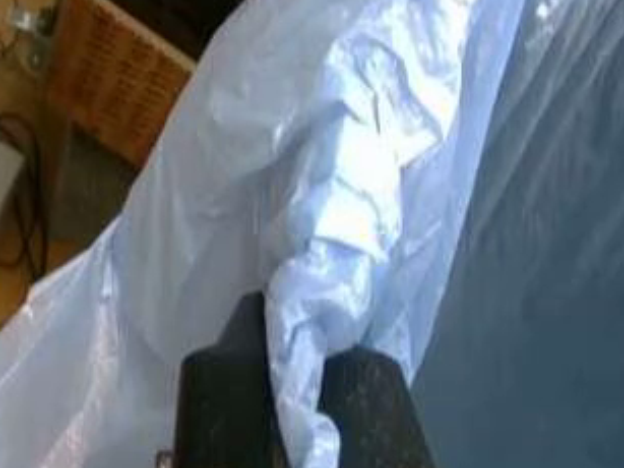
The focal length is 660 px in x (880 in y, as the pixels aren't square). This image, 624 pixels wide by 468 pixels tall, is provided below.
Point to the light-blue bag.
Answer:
[352,190]

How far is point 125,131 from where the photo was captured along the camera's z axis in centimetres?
100.0

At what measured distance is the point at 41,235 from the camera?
100.0 centimetres

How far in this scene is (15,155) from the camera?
1.002 m

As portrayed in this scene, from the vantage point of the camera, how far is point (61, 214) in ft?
3.277

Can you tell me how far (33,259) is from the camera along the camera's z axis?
96.7 cm

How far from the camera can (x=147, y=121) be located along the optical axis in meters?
0.993

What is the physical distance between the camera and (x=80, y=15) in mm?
895
